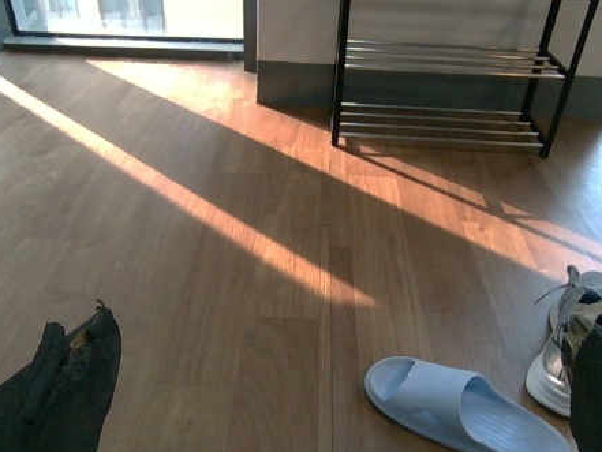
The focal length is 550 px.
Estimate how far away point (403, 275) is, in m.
0.88
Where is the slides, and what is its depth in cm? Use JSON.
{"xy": [467, 418], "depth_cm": 62.9}
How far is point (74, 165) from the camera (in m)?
1.15
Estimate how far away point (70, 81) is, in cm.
155.2
